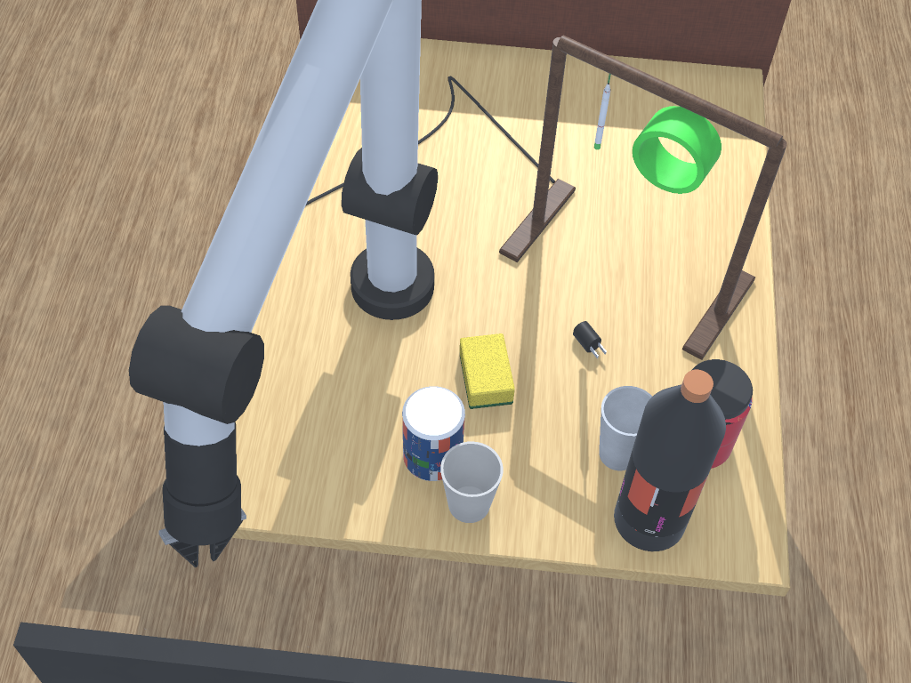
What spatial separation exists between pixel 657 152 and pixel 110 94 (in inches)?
72.17

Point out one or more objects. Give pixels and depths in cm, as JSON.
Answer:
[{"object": "cup", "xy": [471, 478], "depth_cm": 149.7}]

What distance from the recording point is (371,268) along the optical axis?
5.295ft

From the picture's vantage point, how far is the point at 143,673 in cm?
102.8

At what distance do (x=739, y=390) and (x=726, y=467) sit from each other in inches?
5.44

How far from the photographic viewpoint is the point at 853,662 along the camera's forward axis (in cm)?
219.7

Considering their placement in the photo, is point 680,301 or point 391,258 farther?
point 680,301

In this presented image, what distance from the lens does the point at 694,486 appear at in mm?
1341

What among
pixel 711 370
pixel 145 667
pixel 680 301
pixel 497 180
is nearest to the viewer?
pixel 145 667

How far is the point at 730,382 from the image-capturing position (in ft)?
4.75

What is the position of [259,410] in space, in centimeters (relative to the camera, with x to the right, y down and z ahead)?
(-25.0, 8.8, 156.8)

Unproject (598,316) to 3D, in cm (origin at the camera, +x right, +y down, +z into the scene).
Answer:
(19.3, -3.4, 166.4)

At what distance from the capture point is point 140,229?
2709mm

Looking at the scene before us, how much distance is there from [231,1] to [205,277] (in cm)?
219.0

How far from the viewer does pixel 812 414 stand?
97.89 inches

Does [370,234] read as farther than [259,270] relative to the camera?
Yes

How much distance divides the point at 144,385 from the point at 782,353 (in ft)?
5.71

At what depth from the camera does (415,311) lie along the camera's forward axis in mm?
1648
